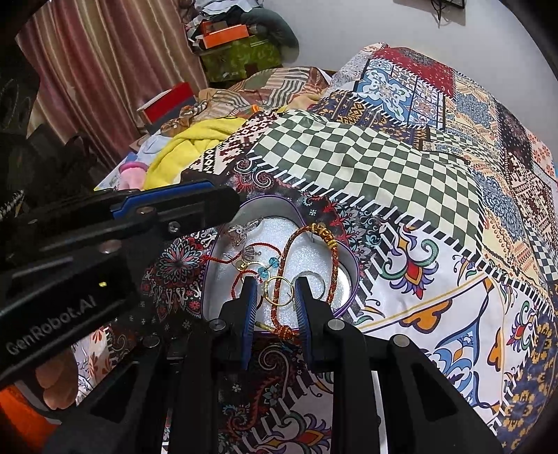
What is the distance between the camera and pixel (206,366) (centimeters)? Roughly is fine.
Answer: about 6 cm
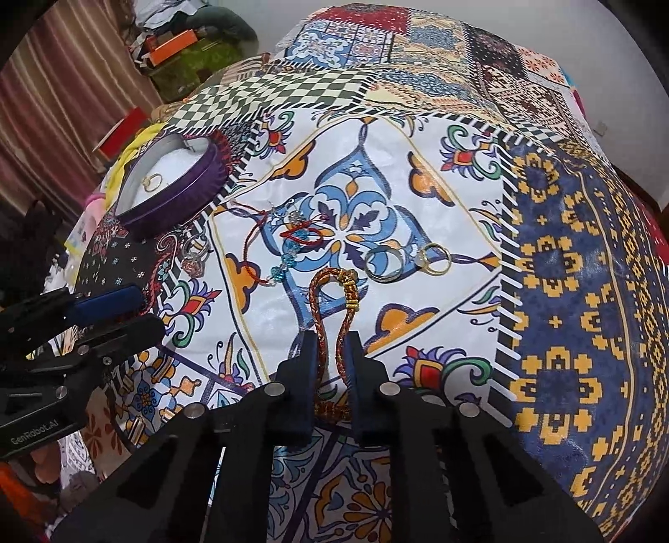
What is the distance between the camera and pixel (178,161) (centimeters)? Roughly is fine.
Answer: about 19 cm
